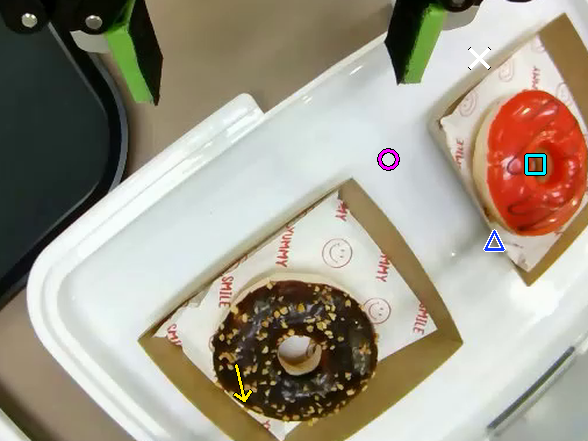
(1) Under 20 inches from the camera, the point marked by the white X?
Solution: yes
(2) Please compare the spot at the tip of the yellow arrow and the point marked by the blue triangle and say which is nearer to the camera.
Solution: the spot at the tip of the yellow arrow
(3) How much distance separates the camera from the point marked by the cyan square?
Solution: around 9.4 inches
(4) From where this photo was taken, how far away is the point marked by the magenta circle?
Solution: around 9.7 inches
